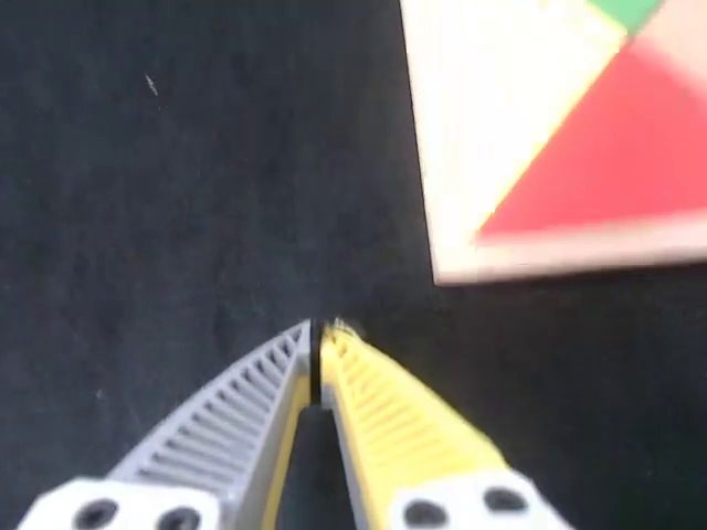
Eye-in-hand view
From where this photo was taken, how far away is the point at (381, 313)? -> 14.1 cm
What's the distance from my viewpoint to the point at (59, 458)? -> 13.7 cm
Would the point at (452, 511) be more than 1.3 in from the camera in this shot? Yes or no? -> yes
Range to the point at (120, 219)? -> 14.4 cm
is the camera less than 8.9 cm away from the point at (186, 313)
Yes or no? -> no
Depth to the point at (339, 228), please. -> 14.5 cm
